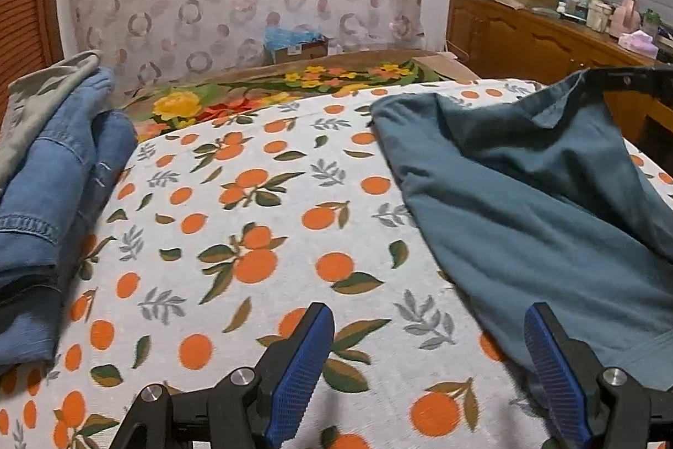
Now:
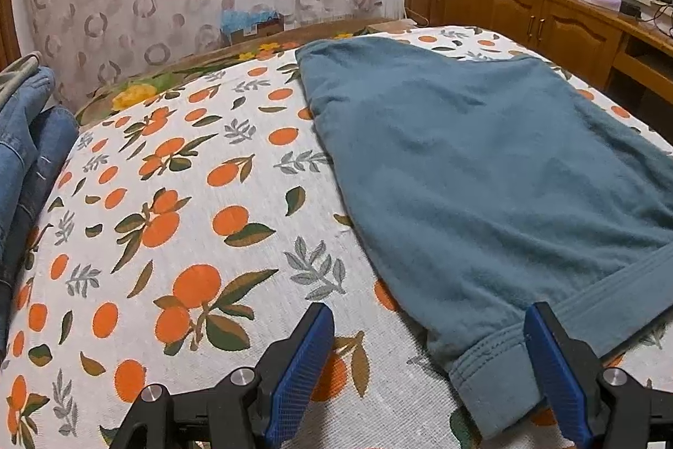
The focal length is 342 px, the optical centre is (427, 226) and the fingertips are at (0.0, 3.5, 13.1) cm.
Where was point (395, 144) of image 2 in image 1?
[477, 203]
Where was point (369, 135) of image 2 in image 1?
[455, 194]
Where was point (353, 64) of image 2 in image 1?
[433, 118]
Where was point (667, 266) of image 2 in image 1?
out of view
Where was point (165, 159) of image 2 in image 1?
[248, 190]
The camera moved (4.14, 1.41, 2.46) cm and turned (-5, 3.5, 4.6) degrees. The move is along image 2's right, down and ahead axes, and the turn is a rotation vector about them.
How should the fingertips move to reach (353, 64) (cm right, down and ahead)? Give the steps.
Match in image 1: (433, 118)
Lens distortion: too large to triangulate
Depth: about 25.4 cm
Right of the camera: about -6.1 cm
Down from the camera: about -13.3 cm
From the fingertips = (right, down, depth) - fingertips = (-6.1, -13.3, 25.4) - (0.0, 3.5, 13.1) = (-6.1, -16.8, 12.3) cm
Between the fingers? no
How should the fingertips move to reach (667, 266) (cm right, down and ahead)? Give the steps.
Match in image 1: out of view, so can't triangulate
Depth: about 14.8 cm
Right of the camera: about 12.8 cm
Down from the camera: about 2.1 cm
From the fingertips = (right, down, depth) - fingertips = (12.8, 2.1, 14.8) - (0.0, 3.5, 13.1) = (12.8, -1.4, 1.7) cm
Between the fingers? no
